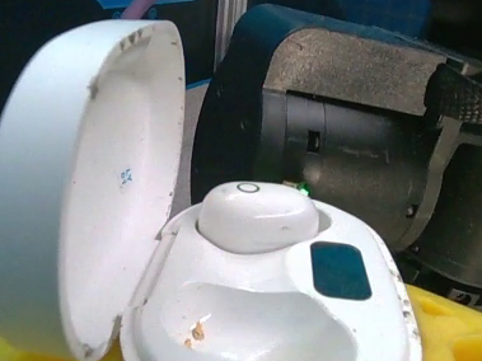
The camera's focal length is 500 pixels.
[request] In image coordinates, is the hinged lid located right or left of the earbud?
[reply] left
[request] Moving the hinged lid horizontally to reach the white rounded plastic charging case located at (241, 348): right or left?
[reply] right
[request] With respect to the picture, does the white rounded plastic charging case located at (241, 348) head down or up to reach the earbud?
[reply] up
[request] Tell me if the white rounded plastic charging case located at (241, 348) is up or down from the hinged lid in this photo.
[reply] down
